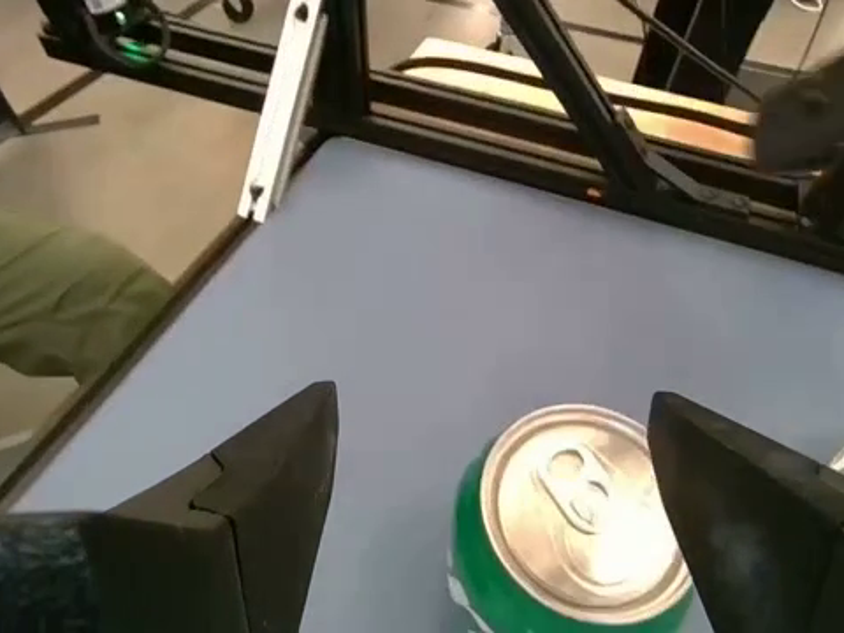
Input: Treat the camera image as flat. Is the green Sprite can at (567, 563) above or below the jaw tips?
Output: In the camera image, the green Sprite can at (567, 563) is below the jaw tips.
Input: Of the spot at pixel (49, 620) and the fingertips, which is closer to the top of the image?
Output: The fingertips are closer to the top edge than the spot at pixel (49, 620).
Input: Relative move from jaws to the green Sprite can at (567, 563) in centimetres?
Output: Should be 1.8 centimetres right, 4.5 centimetres down and 0.8 centimetres forward.
